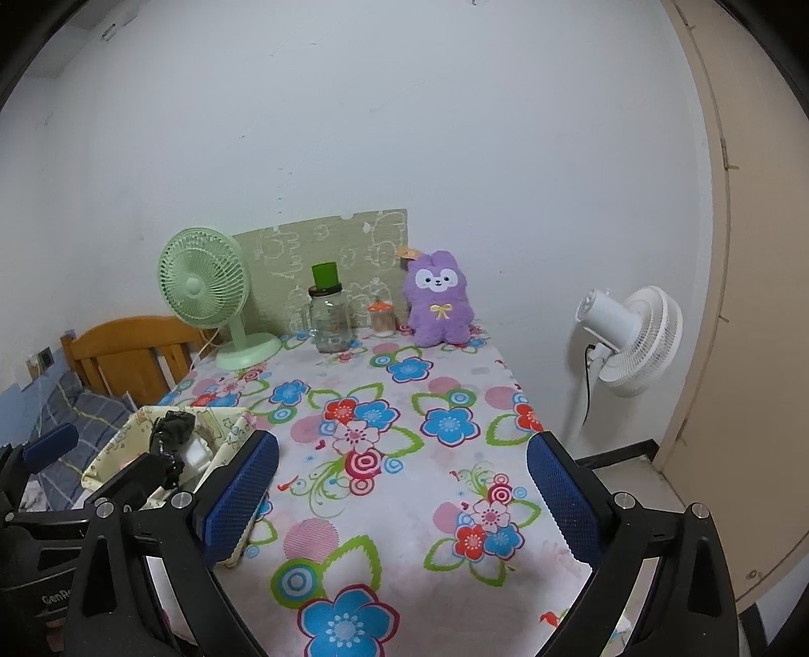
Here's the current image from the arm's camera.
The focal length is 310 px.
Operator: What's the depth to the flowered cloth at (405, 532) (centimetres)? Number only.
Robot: 26.8
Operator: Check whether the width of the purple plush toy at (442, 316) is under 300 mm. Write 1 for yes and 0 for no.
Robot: 1
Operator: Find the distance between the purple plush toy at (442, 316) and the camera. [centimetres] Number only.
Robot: 63.0
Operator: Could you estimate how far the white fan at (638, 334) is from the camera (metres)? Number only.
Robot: 0.571
